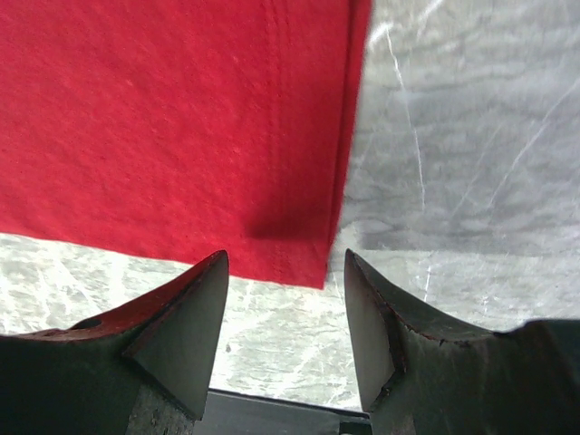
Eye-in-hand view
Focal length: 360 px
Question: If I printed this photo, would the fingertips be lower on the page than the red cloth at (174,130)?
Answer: Yes.

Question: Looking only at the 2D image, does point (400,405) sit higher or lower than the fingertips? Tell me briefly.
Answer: Point (400,405) is lower in the 2D image.

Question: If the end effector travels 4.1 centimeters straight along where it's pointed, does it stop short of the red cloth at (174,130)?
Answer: no

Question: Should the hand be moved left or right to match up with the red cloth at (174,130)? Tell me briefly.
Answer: Horizontally, the red cloth at (174,130) is offset from the gripper to the left.

